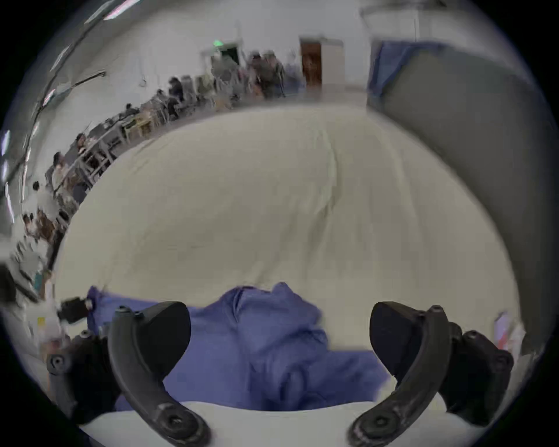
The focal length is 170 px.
Q: In terms of distance to the camera, which is greater: the spot at pixel 196,302 or the spot at pixel 198,220?
A: the spot at pixel 198,220
Q: Tell me whether the spot at pixel 281,207 is closer to the camera than the spot at pixel 267,90. True or false?
A: true
Q: Seen from the camera, which is farther off, the spot at pixel 201,113 or the spot at pixel 251,289?
A: the spot at pixel 201,113
Q: I'd like the distance from the camera to the spot at pixel 305,263. Give it in cm.
A: approx. 25.0 cm
